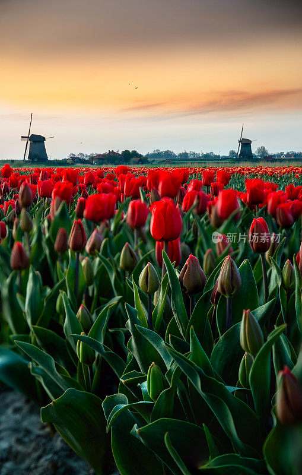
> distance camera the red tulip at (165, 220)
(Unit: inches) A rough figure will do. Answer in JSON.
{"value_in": 34}
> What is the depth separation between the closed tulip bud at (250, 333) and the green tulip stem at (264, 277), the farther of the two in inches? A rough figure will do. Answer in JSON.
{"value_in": 8}
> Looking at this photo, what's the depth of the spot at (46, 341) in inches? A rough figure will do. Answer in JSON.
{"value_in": 35}
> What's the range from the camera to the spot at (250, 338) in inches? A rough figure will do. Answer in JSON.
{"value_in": 25}
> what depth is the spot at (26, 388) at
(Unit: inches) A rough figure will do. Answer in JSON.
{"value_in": 35}
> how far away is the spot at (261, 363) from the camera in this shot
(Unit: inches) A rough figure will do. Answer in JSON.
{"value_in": 24}
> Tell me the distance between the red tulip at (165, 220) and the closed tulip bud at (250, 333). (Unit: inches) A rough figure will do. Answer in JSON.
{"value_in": 11}
